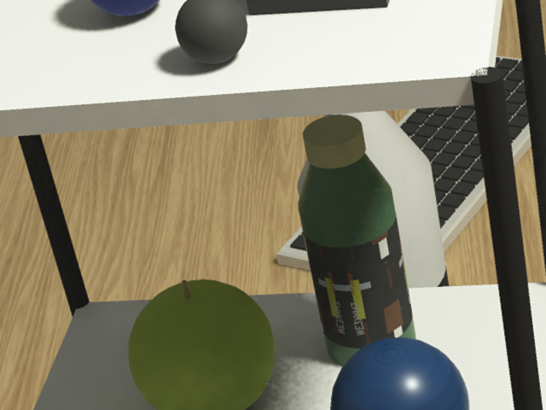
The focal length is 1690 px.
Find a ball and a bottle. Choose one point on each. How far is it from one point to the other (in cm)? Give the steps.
Ball: pixel (211, 29), depth ≈ 66.5 cm
Bottle: pixel (351, 241), depth ≈ 85.0 cm
Gap in the image plane ≈ 10.8 cm
Depth gap = 85.0 - 66.5 = 18.5 cm
Straight-line distance = √(gap in the image plane² + depth gap²) = √(10.8² + 18.5²) = 21.4 cm
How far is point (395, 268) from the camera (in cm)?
87.1
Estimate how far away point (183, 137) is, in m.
1.660
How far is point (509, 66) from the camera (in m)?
1.627
